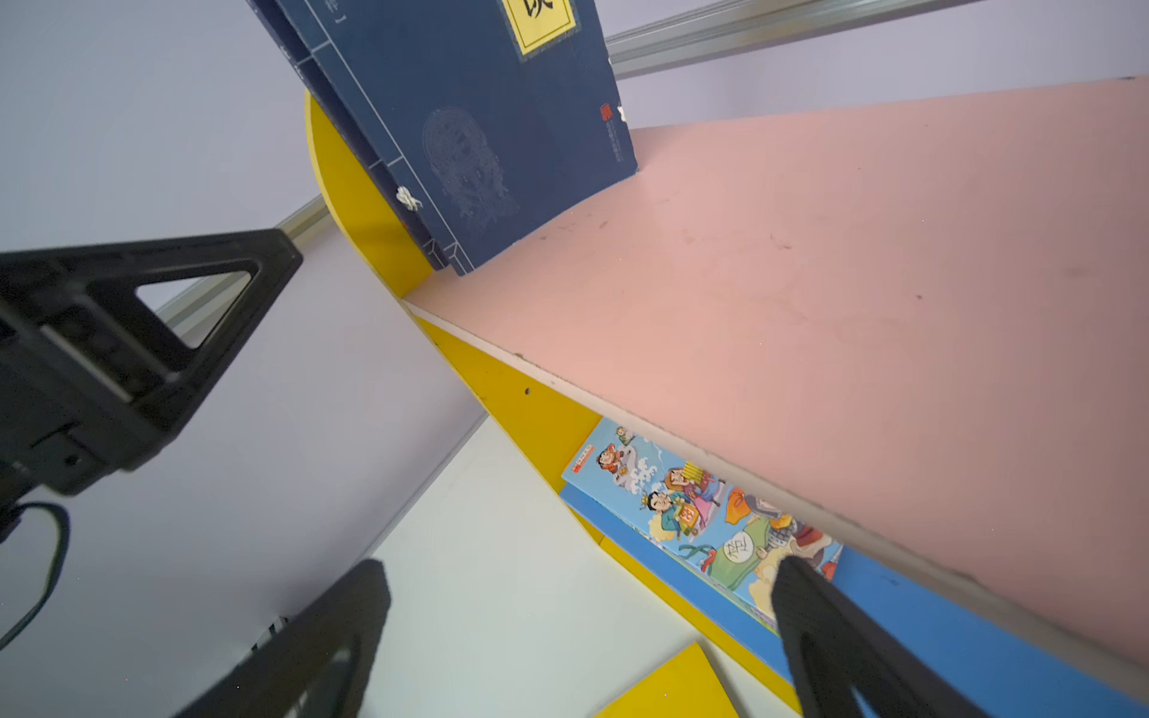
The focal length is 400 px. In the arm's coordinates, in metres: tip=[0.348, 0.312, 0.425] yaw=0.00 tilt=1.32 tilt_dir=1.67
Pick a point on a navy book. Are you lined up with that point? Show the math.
Navy book: pixel (464, 93)
Where the gripper would land if lowered straight down: (586, 594)
Error right in the image ≈ -0.036 m
Error up in the image ≈ 0.201 m
Image right, in the arm's axes = (cos(yaw), sin(yaw)) = (cos(0.00), sin(0.00)) = (1.000, 0.000)
Image up, in the arm's axes = (-sin(yaw), cos(yaw)) = (0.000, 1.000)
Move = error right · image right + error up · image up = -0.036 · (1.000, 0.000) + 0.201 · (0.000, 1.000) = (-0.036, 0.201) m
Target = tip + move = (0.348, 0.312) + (-0.036, 0.201) = (0.312, 0.513) m
Distance to move = √((-0.036)² + 0.201²) = 0.204 m
Lined up (within 0.02 m)? 0.204 ≥ 0.02, so no
